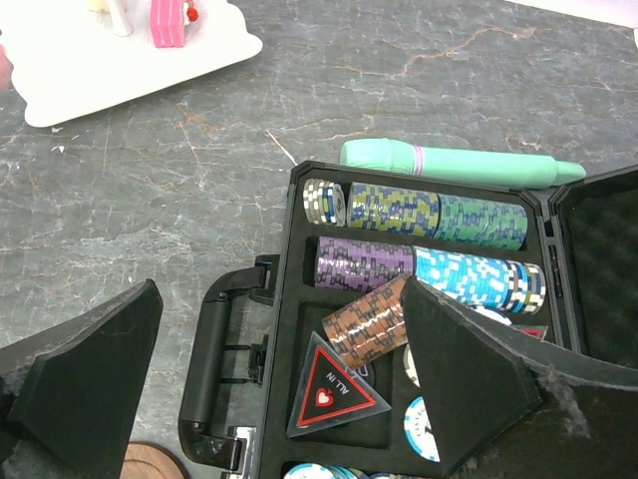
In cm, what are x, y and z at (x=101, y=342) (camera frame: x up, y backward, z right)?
(-2.4, -9.7, -5.1)

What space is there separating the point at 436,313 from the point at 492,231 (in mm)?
242

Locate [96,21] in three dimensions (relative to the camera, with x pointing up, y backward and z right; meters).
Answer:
(0.248, -0.468, -0.253)

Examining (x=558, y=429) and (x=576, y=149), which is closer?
(x=558, y=429)

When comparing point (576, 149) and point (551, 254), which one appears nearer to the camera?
point (551, 254)

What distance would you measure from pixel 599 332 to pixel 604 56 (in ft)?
1.259

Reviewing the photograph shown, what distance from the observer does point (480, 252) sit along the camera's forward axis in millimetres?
339

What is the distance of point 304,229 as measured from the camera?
333 mm

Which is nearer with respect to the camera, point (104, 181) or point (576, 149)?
point (104, 181)

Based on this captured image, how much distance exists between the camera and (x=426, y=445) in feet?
0.899

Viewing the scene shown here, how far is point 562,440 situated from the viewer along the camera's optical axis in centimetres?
6.8

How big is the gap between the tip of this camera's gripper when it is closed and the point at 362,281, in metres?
0.166

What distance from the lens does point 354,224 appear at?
1.099ft

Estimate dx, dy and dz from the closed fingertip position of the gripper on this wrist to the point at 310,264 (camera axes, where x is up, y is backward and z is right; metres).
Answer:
(-0.002, -0.178, 0.006)

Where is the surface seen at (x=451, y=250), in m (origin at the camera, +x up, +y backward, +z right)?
(-0.009, -0.336, 0.099)

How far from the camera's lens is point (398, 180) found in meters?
0.363

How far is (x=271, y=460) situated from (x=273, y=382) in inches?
1.81

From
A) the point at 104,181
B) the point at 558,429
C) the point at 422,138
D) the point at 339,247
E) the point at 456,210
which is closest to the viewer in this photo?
the point at 558,429

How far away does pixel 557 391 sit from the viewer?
0.225 ft

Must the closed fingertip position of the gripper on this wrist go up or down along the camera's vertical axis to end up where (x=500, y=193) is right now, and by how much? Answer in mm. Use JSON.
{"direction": "up", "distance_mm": 56}

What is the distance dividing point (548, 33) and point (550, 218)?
311mm

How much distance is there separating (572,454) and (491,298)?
26.3cm

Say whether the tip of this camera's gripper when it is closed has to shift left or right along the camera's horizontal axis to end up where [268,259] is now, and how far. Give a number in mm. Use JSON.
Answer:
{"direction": "left", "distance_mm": 25}

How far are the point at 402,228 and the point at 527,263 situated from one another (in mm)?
95

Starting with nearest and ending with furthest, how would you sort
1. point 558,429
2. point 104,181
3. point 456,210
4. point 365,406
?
1. point 558,429
2. point 365,406
3. point 456,210
4. point 104,181

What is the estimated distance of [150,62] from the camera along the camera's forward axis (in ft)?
1.476

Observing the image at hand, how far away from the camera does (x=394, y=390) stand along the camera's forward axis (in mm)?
288
